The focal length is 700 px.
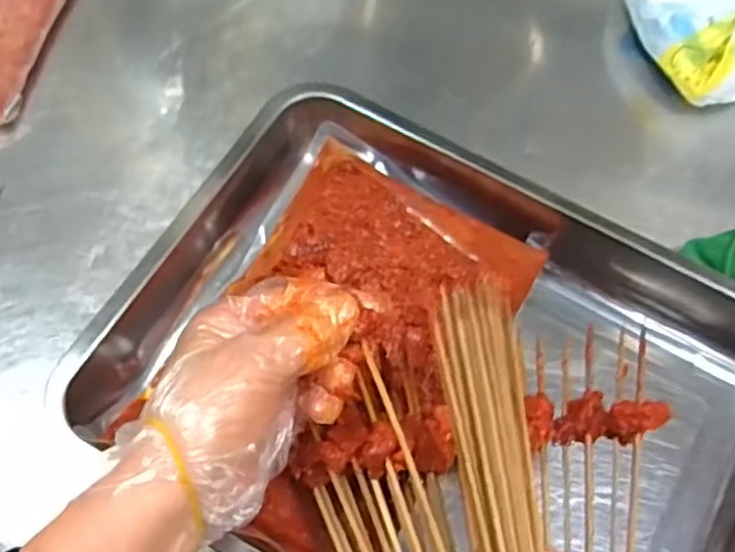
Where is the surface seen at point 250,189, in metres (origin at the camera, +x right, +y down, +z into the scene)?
(-0.081, -0.056, 0.481)

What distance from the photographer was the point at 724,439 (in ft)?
1.45

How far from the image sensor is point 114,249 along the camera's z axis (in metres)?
0.46

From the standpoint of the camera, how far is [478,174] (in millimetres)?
499

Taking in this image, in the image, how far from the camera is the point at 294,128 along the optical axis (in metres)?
0.49

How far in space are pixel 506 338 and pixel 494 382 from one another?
0.02m

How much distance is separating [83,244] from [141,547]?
0.27 m

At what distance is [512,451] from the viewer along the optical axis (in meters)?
0.30

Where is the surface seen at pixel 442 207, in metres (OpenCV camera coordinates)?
(0.047, -0.041, 0.471)

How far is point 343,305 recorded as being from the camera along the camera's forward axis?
0.31 m

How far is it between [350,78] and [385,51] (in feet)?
0.12

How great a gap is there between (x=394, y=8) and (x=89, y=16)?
0.24m

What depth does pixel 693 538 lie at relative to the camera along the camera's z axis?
15.94 inches

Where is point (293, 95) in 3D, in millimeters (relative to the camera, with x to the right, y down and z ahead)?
(-51, -115, 479)

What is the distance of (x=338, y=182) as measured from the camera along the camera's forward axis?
47.2cm

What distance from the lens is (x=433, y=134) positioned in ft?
1.72
